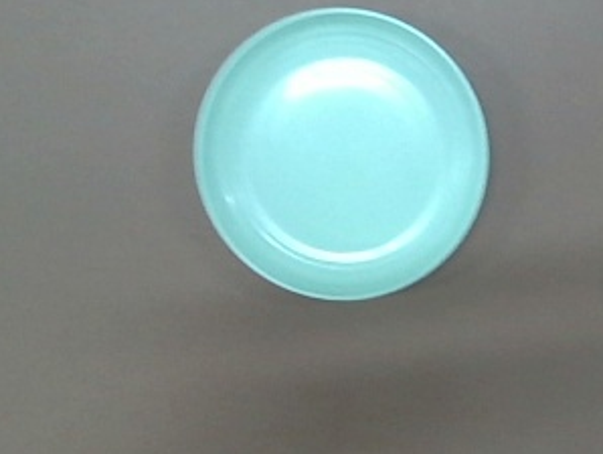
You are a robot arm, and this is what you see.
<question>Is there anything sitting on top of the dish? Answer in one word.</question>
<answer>No</answer>
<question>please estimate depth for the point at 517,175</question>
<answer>54.2cm.</answer>
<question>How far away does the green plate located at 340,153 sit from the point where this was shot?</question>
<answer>54.8cm.</answer>
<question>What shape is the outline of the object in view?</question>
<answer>Round, like a circle</answer>
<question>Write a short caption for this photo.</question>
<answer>Mint plate on a grey-brown surface</answer>
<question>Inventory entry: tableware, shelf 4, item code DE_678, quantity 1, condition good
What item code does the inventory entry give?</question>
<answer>The item code given is DE_678.</answer>
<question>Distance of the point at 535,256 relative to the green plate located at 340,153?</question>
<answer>15.7cm.</answer>
